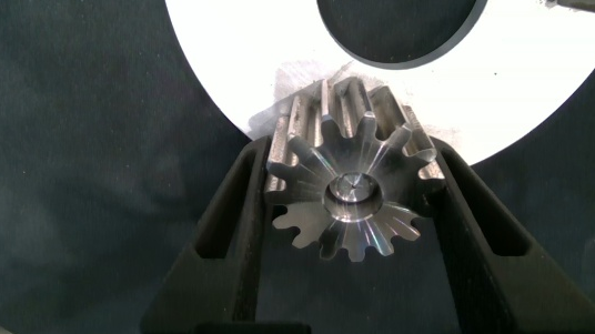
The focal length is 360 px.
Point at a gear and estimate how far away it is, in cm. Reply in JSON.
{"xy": [352, 152], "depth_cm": 9.7}
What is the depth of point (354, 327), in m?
0.189
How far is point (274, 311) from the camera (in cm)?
18.2
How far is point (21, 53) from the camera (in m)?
0.117
